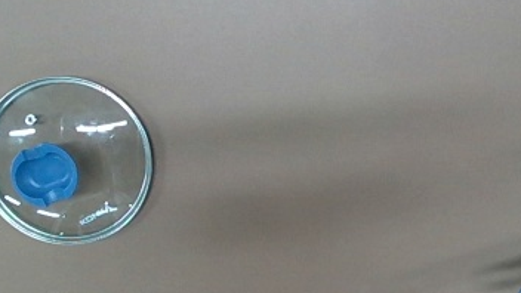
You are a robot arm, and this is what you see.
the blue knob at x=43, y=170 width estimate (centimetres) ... 6
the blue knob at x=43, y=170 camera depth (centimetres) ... 52
